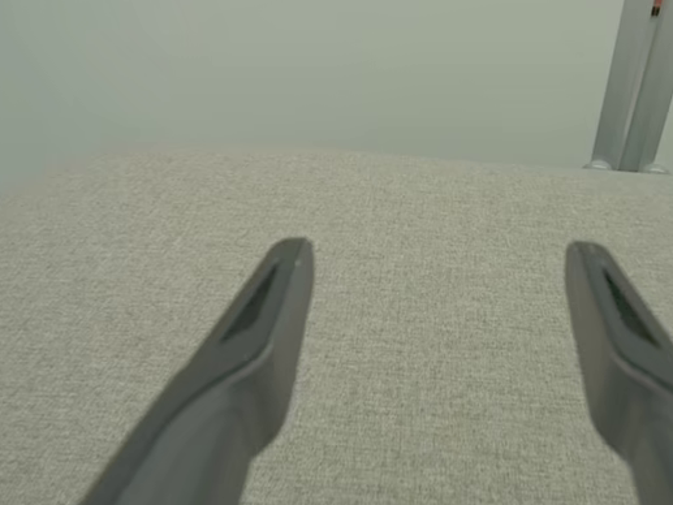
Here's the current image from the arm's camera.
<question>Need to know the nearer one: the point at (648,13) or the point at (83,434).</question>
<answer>From the camera's viewpoint, the closer of the point at (648,13) and the point at (83,434) is the point at (83,434).</answer>
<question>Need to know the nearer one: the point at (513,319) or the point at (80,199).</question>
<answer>From the camera's viewpoint, the closer of the point at (513,319) and the point at (80,199) is the point at (513,319).</answer>
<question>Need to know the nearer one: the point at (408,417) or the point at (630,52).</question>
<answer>From the camera's viewpoint, the closer of the point at (408,417) and the point at (630,52) is the point at (408,417).</answer>
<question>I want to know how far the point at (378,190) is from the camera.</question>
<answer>The point at (378,190) has a depth from the camera of 396 mm.</answer>
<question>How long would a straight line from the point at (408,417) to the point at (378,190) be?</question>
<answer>The distance separating the point at (408,417) and the point at (378,190) is roughly 185 mm.</answer>
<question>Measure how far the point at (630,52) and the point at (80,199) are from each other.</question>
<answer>The real-world distance between the point at (630,52) and the point at (80,199) is approximately 574 mm.</answer>
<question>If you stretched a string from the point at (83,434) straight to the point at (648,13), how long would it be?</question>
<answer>The straight-line distance between the point at (83,434) and the point at (648,13) is 658 mm.</answer>
